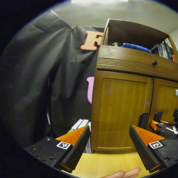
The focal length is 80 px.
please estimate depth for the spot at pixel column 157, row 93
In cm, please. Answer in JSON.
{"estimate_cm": 25.9}

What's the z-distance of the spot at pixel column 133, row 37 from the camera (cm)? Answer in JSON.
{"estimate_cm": 51.7}

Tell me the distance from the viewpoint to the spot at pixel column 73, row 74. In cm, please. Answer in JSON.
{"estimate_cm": 69.5}

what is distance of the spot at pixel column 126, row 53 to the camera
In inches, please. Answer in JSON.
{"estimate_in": 11.7}

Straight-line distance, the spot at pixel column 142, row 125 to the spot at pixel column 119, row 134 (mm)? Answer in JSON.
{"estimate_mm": 122}

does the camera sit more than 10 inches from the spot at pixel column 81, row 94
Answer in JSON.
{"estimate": true}

